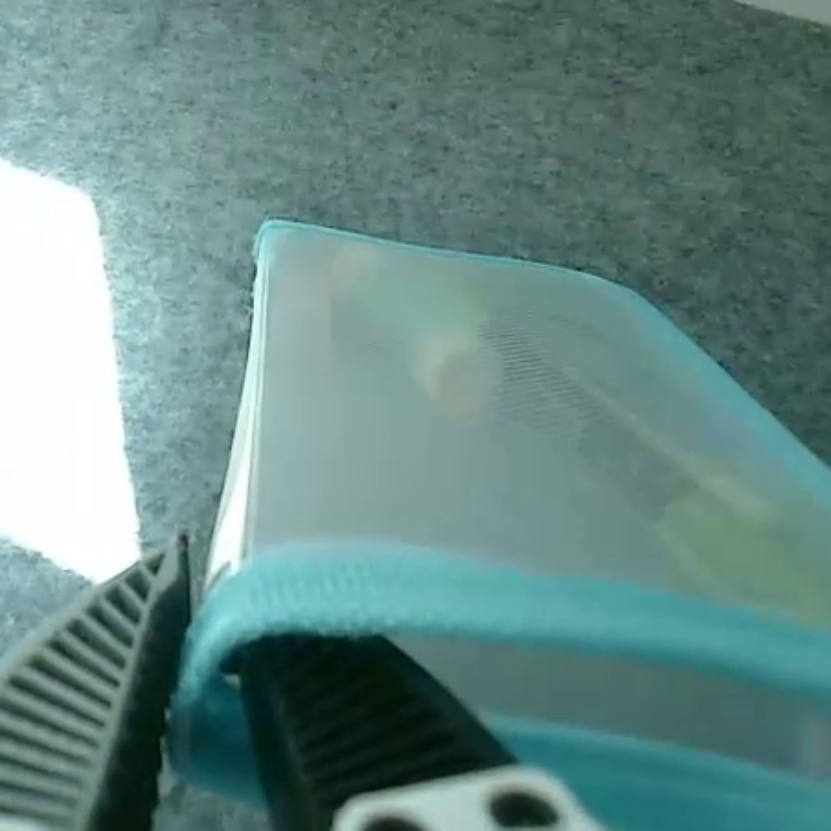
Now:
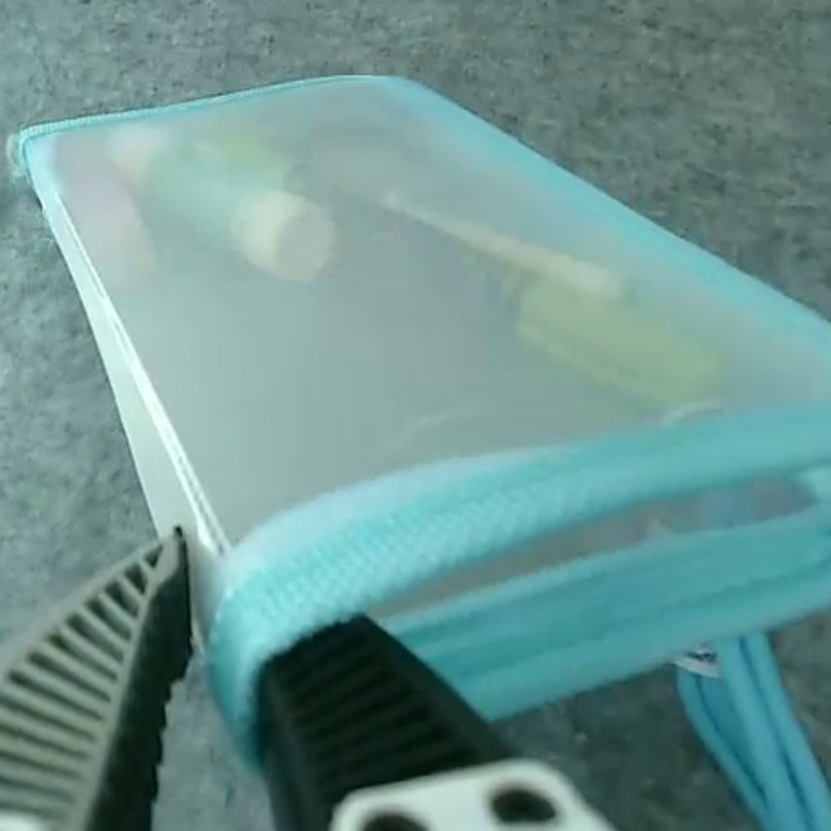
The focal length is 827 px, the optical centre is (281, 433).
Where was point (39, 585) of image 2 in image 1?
hidden
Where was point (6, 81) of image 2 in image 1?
[311, 163]
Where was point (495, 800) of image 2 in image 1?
on the gripper
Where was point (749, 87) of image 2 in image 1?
out of view
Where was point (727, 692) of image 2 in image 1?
out of view
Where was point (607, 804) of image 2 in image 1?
out of view
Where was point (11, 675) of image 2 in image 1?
on the gripper
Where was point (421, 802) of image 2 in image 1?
on the gripper
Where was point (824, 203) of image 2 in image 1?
out of view
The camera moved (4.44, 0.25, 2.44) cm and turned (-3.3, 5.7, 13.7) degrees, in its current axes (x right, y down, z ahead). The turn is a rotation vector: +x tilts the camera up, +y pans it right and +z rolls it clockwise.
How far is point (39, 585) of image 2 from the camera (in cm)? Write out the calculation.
Match in image 1: hidden, so can't triangulate
Estimated depth ≈ 20.3 cm
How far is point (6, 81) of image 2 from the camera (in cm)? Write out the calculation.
Match in image 1: (311, 163)
Lens distortion: small
Corrected for the turn = (311, 163) rotated by (3.3, -5.7, -13.7) degrees = (157, 119)
Shift in x = 157 - 6 = 151 px
Pixels from centre = 157 - 281 = -124 px
Depth = (focal length · move right - pixels from centre · move ahead) / shift = (827 · 4.44 - (-124) · 2.44) / 151 = (3671.88 - (-302.56)) / 151 = 3974.44 / 151 = 26.3 cm
